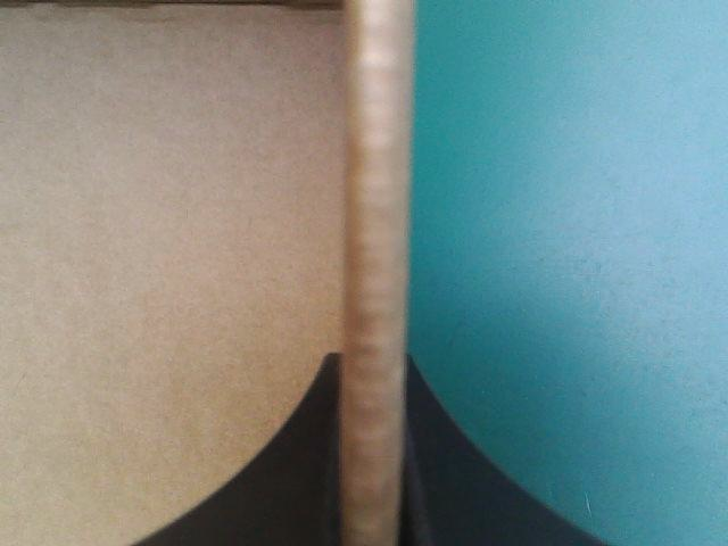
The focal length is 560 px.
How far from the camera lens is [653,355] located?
0.302 metres

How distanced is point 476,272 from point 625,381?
0.334ft

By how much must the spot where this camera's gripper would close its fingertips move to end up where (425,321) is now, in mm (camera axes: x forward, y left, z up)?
(237, -39, -16)

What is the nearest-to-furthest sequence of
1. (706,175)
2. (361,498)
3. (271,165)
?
(361,498), (271,165), (706,175)

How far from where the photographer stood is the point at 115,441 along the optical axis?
18.7 centimetres

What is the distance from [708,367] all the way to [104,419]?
282 mm

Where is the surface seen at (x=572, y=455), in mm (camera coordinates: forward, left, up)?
(308, -114, -114)

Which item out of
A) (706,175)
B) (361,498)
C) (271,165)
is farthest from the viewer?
(706,175)

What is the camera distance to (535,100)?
0.364 metres

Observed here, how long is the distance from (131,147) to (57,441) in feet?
0.330

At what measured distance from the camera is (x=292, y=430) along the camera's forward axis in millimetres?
87

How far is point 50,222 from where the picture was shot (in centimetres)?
18.2

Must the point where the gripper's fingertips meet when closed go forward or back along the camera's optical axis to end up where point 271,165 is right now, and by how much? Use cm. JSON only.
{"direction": "forward", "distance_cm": 5.2}

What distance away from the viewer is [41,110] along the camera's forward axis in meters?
0.179

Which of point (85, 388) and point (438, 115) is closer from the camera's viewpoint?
point (85, 388)

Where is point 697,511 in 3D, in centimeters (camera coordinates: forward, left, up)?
(27.9, -16.5, -13.1)

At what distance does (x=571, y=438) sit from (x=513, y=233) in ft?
0.398

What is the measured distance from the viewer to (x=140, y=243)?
7.09 inches

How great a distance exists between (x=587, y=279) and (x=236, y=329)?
0.223 meters

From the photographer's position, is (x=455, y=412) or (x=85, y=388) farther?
(x=455, y=412)

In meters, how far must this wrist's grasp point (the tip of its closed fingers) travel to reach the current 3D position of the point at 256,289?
0.069

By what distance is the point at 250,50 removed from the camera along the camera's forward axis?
0.564ft

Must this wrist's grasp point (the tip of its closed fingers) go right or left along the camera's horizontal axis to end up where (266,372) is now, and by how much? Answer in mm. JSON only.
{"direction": "left", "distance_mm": 32}

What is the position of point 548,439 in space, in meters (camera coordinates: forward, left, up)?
(0.315, -0.104, -0.107)

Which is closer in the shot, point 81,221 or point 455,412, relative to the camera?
point 81,221

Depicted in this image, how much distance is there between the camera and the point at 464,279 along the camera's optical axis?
35.5cm

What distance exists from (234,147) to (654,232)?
0.810 ft
